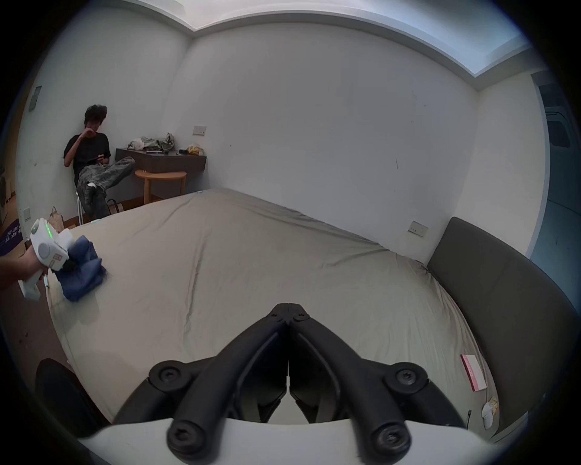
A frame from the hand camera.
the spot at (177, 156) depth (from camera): 110.6 cm
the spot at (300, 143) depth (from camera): 121.0 cm
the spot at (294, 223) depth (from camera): 113.4 cm
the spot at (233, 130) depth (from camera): 129.5 cm
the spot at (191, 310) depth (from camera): 36.5 cm
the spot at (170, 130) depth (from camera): 144.4 cm
